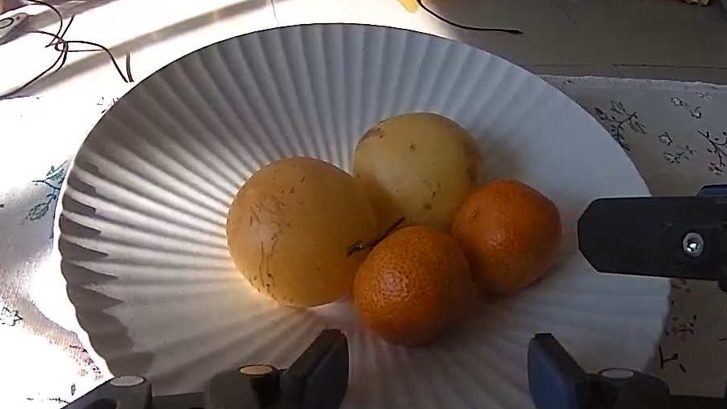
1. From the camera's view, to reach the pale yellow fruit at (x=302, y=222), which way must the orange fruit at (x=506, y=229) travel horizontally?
left
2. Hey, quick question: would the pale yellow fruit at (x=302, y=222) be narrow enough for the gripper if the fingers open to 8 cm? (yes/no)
yes
